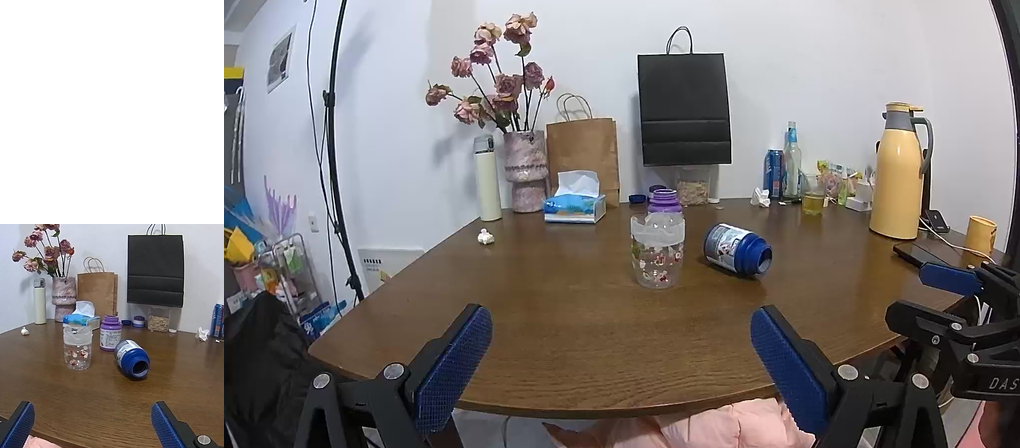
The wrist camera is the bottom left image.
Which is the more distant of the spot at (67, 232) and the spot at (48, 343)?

the spot at (67, 232)

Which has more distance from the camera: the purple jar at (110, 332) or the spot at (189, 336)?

the spot at (189, 336)

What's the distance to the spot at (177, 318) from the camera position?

88.0cm

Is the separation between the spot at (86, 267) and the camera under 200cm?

yes

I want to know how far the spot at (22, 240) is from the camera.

97.7cm

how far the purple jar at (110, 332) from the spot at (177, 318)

49.6cm

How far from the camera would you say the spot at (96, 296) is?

90.1cm

